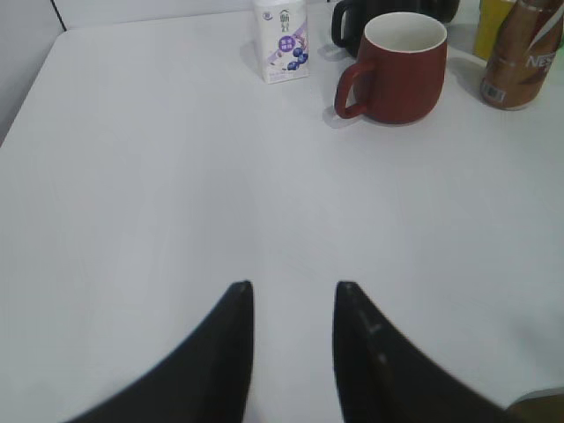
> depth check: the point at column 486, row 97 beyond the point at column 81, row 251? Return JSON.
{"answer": true}
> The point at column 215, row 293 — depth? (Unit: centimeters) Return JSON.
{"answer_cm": 33.0}
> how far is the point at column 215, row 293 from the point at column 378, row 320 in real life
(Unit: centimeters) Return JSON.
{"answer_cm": 25.1}
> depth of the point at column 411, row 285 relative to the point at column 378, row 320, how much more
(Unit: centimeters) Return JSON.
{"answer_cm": 23.0}
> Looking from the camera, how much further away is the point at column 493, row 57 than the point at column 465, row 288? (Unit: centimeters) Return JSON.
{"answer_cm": 11.8}
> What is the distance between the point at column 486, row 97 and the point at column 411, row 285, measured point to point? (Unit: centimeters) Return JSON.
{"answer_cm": 24.9}
